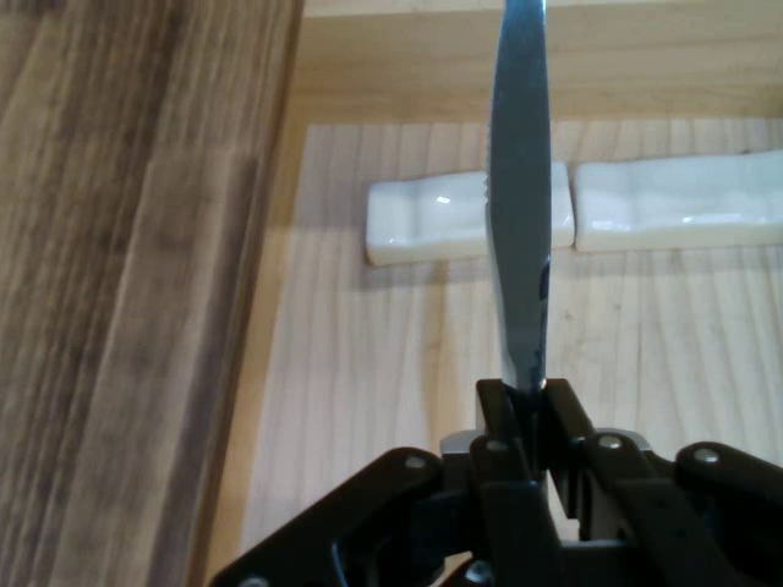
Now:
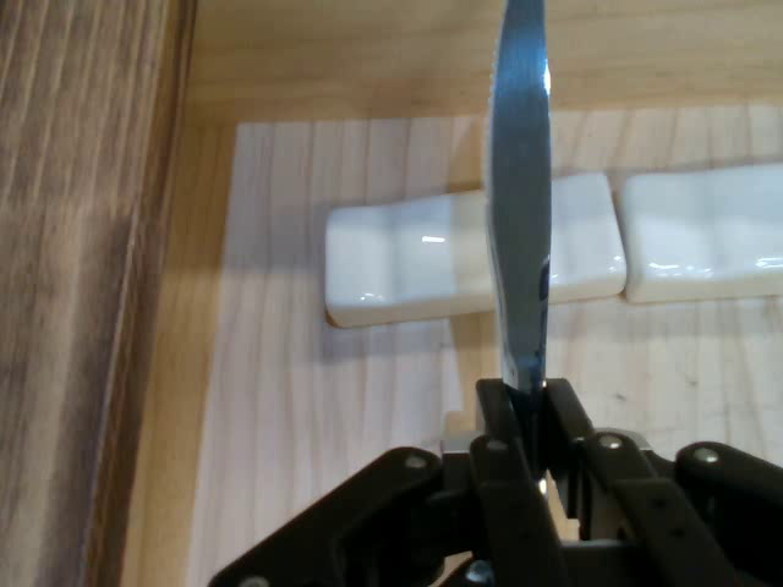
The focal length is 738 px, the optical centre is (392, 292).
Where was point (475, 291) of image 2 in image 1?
[471, 238]
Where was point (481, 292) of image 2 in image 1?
[475, 239]
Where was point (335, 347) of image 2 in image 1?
[370, 279]
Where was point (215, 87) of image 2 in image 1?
[295, 95]
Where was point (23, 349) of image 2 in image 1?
[192, 231]
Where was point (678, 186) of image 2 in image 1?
[614, 172]
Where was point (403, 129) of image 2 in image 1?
[426, 130]
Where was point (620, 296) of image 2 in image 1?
[571, 247]
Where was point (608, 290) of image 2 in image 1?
[562, 241]
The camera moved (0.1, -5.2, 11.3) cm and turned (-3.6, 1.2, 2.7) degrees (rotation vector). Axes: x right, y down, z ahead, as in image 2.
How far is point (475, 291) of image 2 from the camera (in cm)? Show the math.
Match in image 1: (471, 238)
Lens distortion: small
Corrected for the turn = (471, 238) rotated by (3.6, -1.2, -2.7) degrees = (452, 188)
Shift in y = 188 - 291 = -103 px
Pixels from centre = 188 - 292 = -104 px
Depth = (focal length · move down - pixels from centre · move ahead) / shift = (738 · (-5.2) - (-104) · 11.3) / (-103) = (-3837.6 - (-1175.2)) / (-103) = -2662.4 / (-103) = 25.8 cm
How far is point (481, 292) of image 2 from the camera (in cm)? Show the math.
Match in image 1: (475, 239)
Lens distortion: small
Corrected for the turn = (475, 239) rotated by (3.6, -1.2, -2.7) degrees = (456, 189)
Shift in y = 189 - 292 = -103 px
Pixels from centre = 189 - 292 = -103 px
Depth = (focal length · move down - pixels from centre · move ahead) / shift = (738 · (-5.2) - (-103) · 11.3) / (-103) = (-3837.6 - (-1163.9)) / (-103) = -2673.7 / (-103) = 26.0 cm
